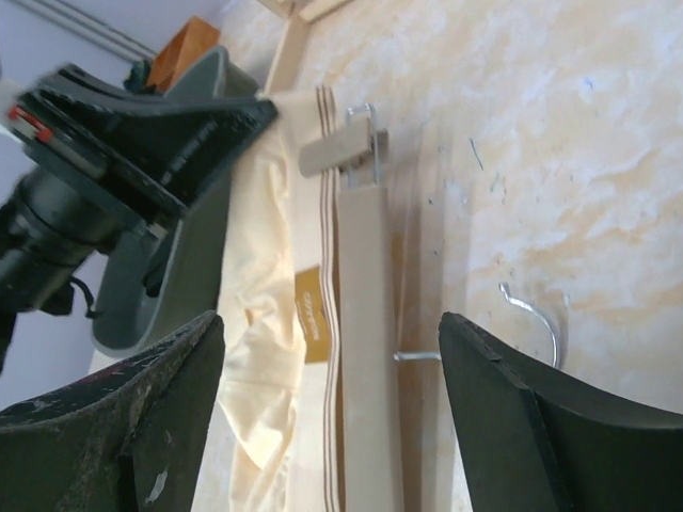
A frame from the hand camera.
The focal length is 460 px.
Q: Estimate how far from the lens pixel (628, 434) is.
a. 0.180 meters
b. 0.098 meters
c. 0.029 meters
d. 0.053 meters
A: d
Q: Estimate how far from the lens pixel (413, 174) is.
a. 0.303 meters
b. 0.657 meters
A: a
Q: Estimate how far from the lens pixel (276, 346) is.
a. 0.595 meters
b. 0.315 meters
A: b
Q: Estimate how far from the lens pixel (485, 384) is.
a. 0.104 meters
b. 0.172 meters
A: a
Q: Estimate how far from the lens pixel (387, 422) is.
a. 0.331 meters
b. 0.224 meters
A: b
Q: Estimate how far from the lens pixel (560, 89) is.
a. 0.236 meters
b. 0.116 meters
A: a
